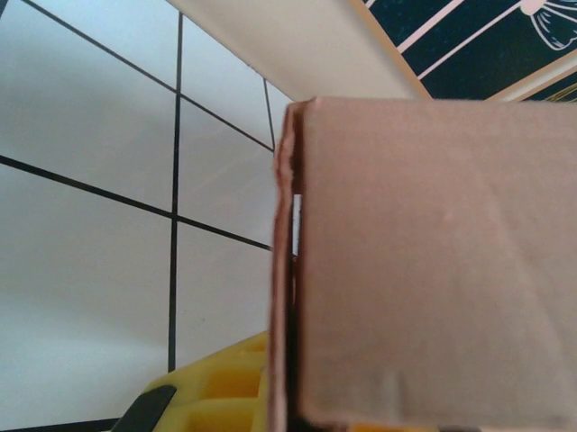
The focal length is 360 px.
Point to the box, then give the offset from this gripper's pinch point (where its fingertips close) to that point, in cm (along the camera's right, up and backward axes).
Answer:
(433, 261), offset (2.2, 2.7, 3.8)

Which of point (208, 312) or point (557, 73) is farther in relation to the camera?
point (557, 73)

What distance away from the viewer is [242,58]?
1.139 feet

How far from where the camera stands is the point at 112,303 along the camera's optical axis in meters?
0.154

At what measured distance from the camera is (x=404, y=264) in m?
0.056

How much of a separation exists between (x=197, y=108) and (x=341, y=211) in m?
0.227

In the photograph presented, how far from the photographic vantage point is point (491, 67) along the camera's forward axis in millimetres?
440

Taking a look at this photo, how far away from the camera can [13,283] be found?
130 mm

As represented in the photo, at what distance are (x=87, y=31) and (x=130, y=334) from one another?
178 mm

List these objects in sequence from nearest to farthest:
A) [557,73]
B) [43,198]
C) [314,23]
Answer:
1. [43,198]
2. [314,23]
3. [557,73]

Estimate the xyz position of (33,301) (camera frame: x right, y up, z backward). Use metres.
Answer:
(-0.095, -0.031, -0.132)

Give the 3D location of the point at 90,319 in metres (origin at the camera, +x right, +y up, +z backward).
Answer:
(-0.080, -0.041, -0.145)

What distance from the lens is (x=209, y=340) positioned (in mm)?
184

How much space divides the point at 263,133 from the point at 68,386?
0.239 m

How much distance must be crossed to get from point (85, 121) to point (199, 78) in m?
0.117

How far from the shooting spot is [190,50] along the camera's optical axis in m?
0.284

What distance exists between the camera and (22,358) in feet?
0.403

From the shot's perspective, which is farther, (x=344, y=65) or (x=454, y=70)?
(x=454, y=70)
